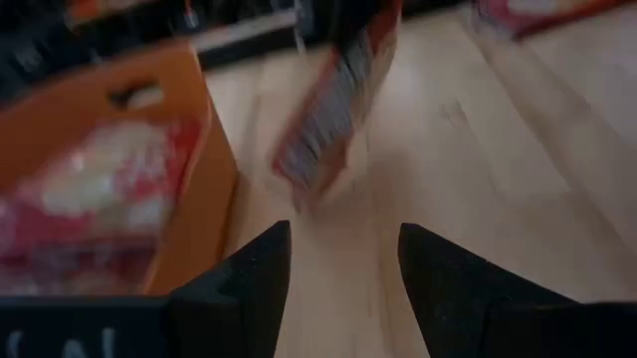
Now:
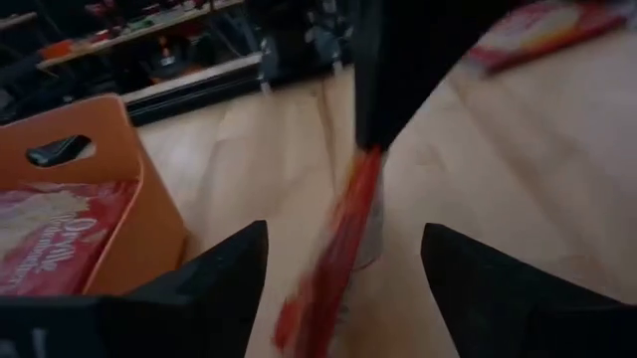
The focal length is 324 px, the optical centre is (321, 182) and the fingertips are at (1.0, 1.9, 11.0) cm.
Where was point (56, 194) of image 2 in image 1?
[139, 131]
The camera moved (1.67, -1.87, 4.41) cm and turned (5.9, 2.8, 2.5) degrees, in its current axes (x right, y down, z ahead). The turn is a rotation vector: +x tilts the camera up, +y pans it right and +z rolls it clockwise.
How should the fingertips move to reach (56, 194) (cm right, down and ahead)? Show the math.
Match in image 1: (139, 131)
Lens distortion: small
Without the rotation = (139, 131) rotated by (-5.9, -2.8, -2.5) degrees = (118, 172)
Shift in x = 118 - 56 = 62 px
Pixels from centre = 118 - 321 = -203 px
Depth = (focal length · move right - pixels from centre · move ahead) / shift = (324 · 1.67 - (-203) · 4.41) / 62 = (541.08 - (-895.23)) / 62 = 1436.31 / 62 = 23.2 cm
Right of the camera ≈ -19.3 cm
Down from the camera ≈ 0.9 cm
From the fingertips = (right, down, depth) - fingertips = (-19.3, 0.9, 23.2) - (1.0, 1.9, 11.0) = (-20.3, -1.0, 12.2) cm
Would closing now pinch that exact spot? no
